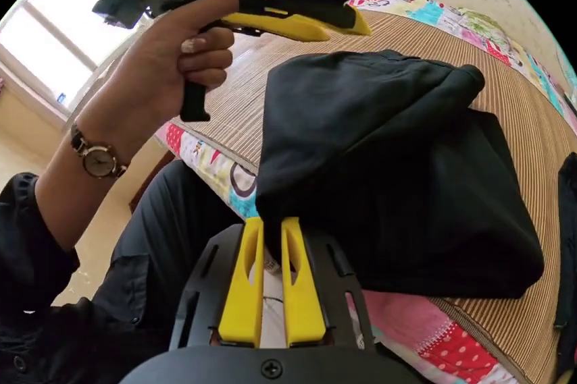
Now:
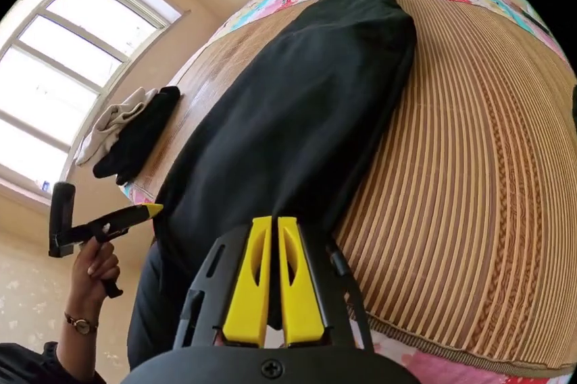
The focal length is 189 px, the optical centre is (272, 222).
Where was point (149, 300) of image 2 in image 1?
[159, 215]
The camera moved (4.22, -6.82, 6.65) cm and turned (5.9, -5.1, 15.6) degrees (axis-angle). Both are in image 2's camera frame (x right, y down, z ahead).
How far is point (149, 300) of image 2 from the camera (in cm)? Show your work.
Match in image 1: (159, 215)
Lens distortion: too large to triangulate
Estimated depth ≈ 29.8 cm
